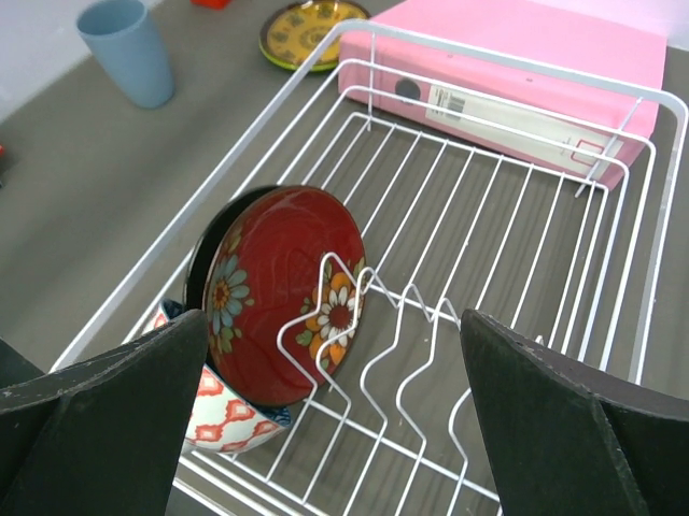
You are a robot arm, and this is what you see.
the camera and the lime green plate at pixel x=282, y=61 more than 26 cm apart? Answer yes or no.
Yes.
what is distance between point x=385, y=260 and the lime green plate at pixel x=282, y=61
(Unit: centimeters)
Estimated: 31.2 cm.
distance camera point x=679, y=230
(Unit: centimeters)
Somewhere near 39.7 cm.
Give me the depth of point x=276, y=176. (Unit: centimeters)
It's about 46.1 cm away.
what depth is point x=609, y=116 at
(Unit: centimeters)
Roughly 37.7 cm.
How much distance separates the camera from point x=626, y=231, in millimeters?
Point x=626, y=231 sits about 398 mm away.
